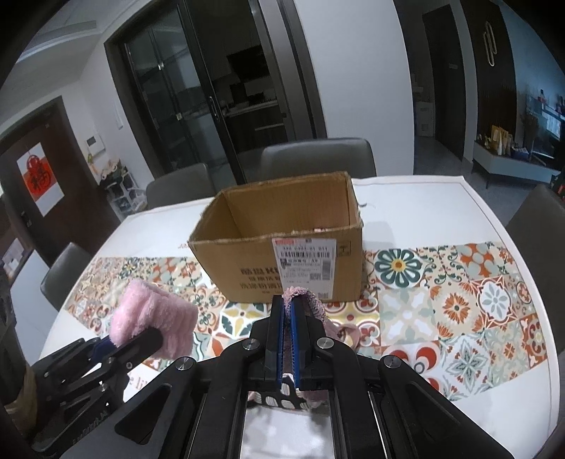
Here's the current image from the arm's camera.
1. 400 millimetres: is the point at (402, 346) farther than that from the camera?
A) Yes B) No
B
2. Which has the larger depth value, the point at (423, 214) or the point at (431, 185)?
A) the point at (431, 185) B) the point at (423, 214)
A
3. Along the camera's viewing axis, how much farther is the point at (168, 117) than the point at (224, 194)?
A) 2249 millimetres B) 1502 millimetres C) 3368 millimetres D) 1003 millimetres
D
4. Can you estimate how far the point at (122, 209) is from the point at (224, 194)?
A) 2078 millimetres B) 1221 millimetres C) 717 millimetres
A
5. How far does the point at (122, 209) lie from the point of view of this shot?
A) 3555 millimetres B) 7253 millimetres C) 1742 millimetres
C
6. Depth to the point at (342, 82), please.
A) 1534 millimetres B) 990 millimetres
B
